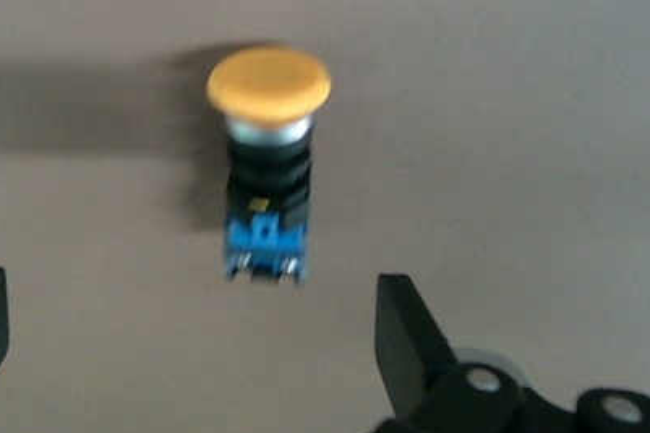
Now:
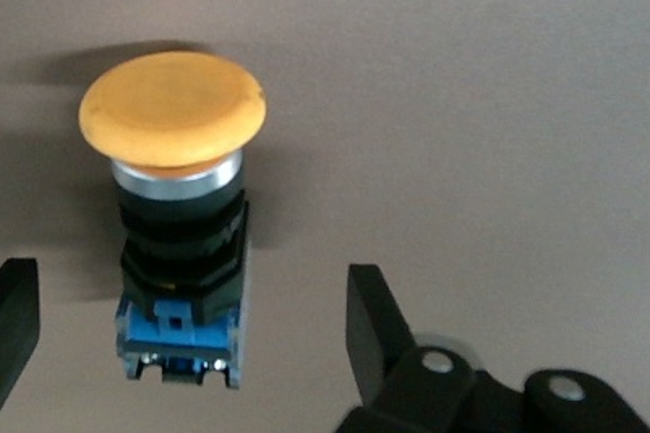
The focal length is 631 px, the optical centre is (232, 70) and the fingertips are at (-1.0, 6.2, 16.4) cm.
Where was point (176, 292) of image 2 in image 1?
[266, 211]
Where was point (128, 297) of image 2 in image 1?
[232, 212]
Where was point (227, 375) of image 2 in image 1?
[297, 275]
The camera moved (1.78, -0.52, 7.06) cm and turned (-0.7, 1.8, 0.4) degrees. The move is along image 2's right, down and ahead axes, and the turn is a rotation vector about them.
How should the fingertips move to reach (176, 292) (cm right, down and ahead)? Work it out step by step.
Match in image 1: (266, 211)
Lens distortion: small
With the camera's turn undone = (266, 211) rotated by (0.7, -1.8, -0.4) degrees = (247, 203)
Parallax in y = 203 - 292 = -89 px
Pixels from centre = 203 - 70 = 133 px
Depth = (focal length · move down - pixels from centre · move ahead) / parallax = (631 · (-0.52) - 133 · 7.06) / (-89) = (-328.12 - 938.98) / (-89) = -1267.1 / (-89) = 14.2 cm
Right of the camera = (x - centre x) · depth / focal length = (176 - 232) · 14.2 / 631 = -1.3 cm
Down from the camera = (y - centre y) · depth / focal length = (292 - 70) · 14.2 / 631 = 5.0 cm
From the fingertips = (right, down, depth) - fingertips = (-1.3, 5.0, 14.2) - (-1.0, 6.2, 16.4) = (-0.3, -1.2, -2.2) cm
Is that point where the fingertips would close? maybe
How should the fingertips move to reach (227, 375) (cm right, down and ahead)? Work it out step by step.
Match in image 1: (297, 275)
Lens distortion: small
With the camera's turn undone = (297, 275) rotated by (0.7, -1.8, -0.4) degrees = (278, 266)
Parallax in y = 266 - 375 = -109 px
Pixels from centre = 266 - 70 = 196 px
Depth = (focal length · move down - pixels from centre · move ahead) / parallax = (631 · (-0.52) - 196 · 7.06) / (-109) = (-328.12 - 1383.76) / (-109) = -1711.88 / (-109) = 15.7 cm
Right of the camera = (x - centre x) · depth / focal length = (227 - 232) · 15.7 / 631 = -0.1 cm
Down from the camera = (y - centre y) · depth / focal length = (375 - 70) · 15.7 / 631 = 7.6 cm
From the fingertips = (right, down, depth) - fingertips = (-0.1, 7.6, 15.7) - (-1.0, 6.2, 16.4) = (0.9, 1.4, -0.7) cm
Is that point where the fingertips would close? maybe
